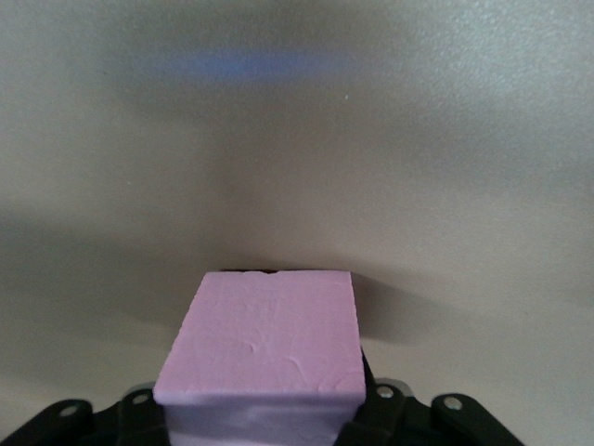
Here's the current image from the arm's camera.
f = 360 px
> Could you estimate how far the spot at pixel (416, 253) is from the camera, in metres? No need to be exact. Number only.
0.14
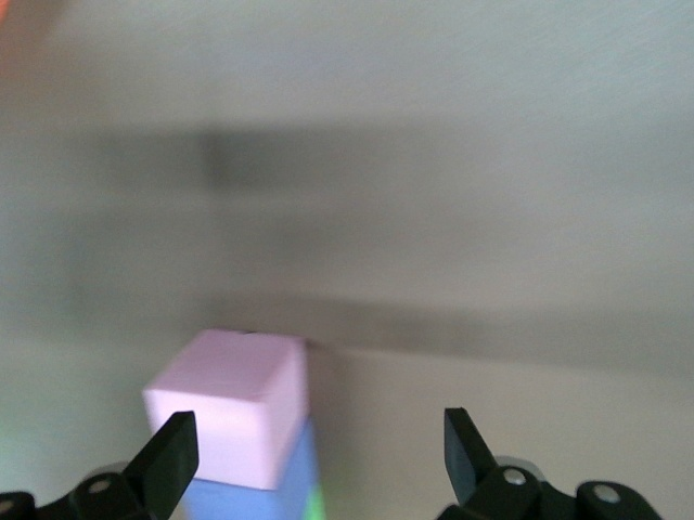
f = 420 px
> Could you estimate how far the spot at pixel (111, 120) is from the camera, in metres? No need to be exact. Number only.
0.22
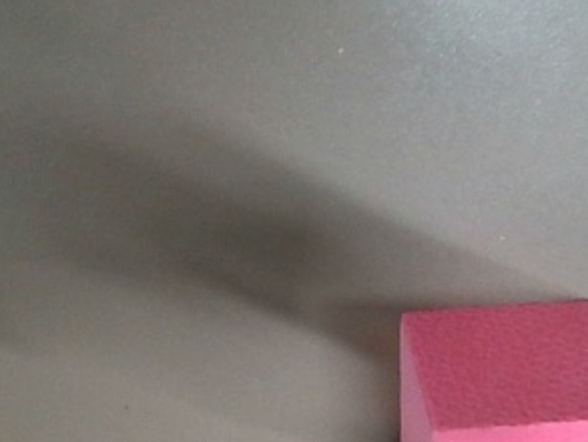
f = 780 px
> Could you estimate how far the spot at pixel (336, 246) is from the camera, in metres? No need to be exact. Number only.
0.23
